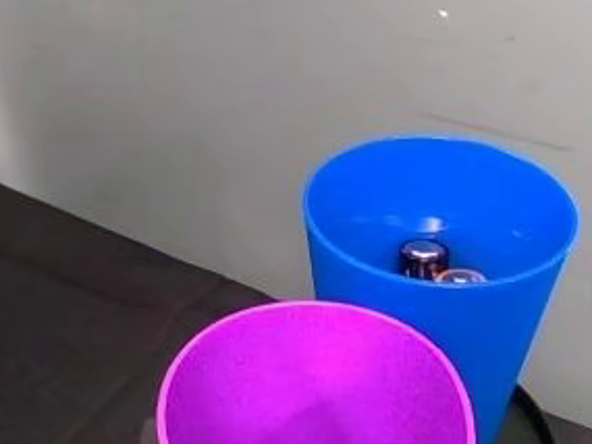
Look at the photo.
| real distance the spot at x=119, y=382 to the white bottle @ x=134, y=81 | No white bottle in this image. |
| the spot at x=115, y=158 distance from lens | 0.92 m. |
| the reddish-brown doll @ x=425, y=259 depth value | No reddish-brown doll in view. |
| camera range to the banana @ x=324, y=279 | Not visible. |
